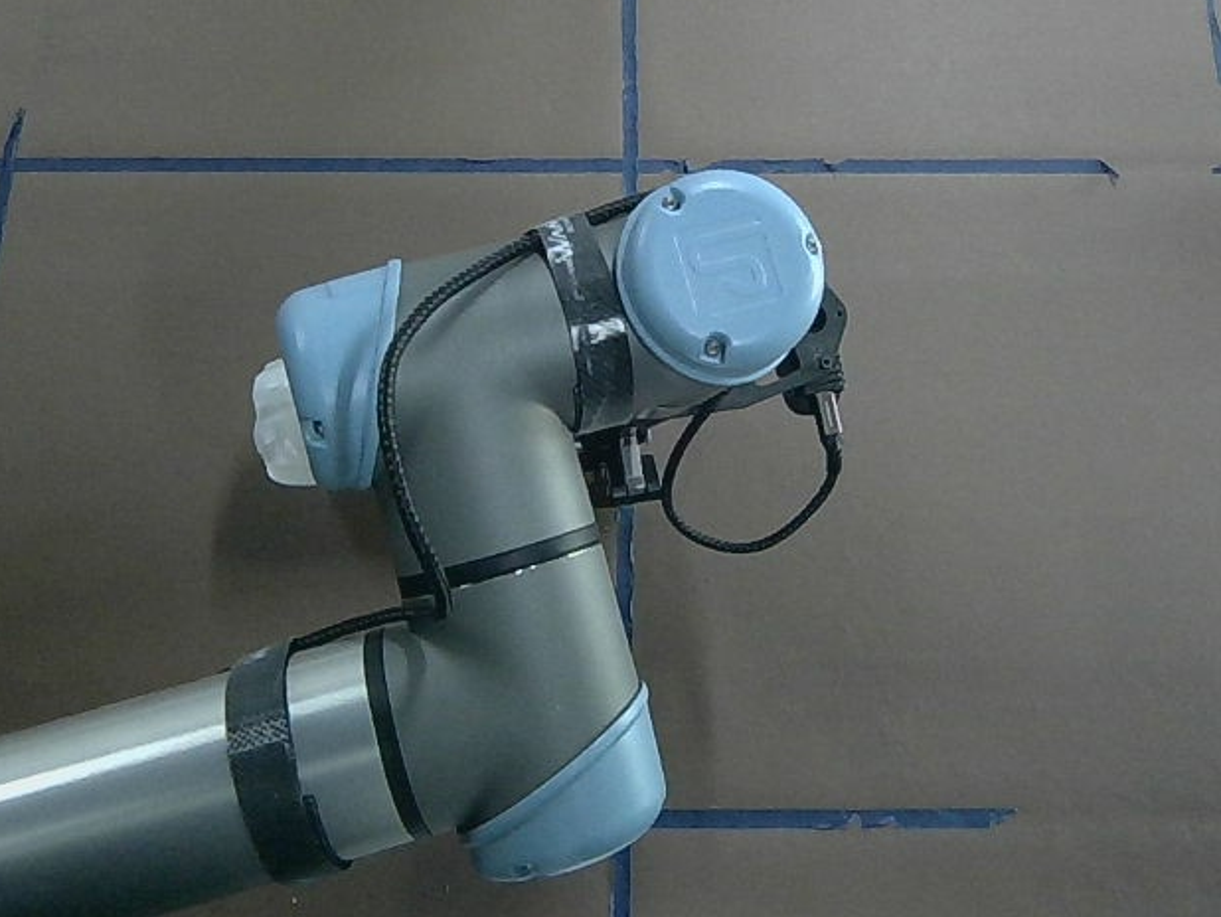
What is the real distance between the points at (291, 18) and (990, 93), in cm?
47.3
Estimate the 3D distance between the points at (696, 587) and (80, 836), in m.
0.406
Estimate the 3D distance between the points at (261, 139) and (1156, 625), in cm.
62.8
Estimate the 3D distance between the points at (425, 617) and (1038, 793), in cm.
43.4
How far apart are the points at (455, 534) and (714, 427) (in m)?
0.375
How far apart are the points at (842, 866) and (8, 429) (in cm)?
54.7
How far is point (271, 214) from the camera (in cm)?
88.5
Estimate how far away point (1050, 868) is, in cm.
75.1
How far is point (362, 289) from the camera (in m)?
0.485
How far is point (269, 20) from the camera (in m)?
0.934
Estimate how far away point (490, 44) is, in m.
0.930
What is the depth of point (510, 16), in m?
0.935
